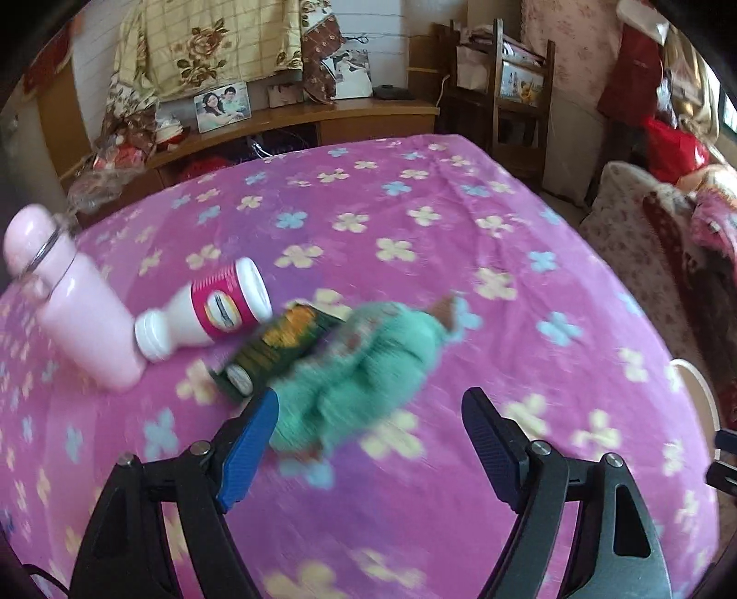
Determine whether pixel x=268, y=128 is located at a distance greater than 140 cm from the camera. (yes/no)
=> no
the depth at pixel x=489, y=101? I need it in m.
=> Maybe 0.867 m.
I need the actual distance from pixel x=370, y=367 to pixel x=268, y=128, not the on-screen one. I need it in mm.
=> I get 1187 mm.
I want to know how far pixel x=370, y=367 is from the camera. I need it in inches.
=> The camera is 5.7 in from pixel x=370, y=367.
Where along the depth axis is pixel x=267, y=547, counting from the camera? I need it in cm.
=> Maybe 11.4 cm.
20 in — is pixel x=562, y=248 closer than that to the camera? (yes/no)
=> yes
